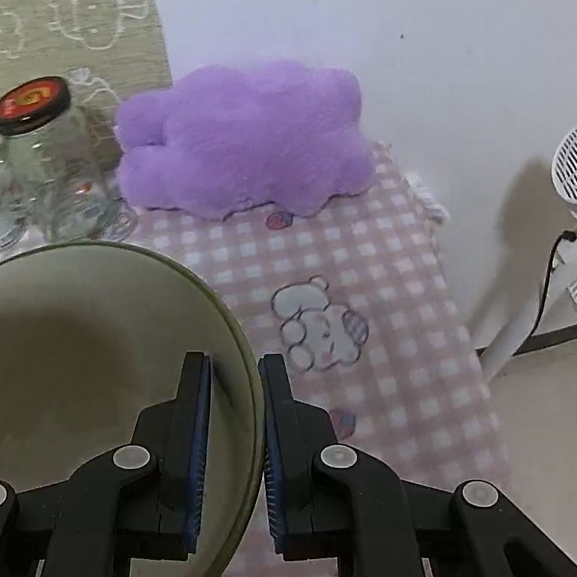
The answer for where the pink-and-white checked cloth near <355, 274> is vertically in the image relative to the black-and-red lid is down.
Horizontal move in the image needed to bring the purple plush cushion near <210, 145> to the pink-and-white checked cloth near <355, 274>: right.
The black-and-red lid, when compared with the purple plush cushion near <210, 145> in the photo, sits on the left.
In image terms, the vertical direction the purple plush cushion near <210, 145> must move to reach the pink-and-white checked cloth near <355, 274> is down.
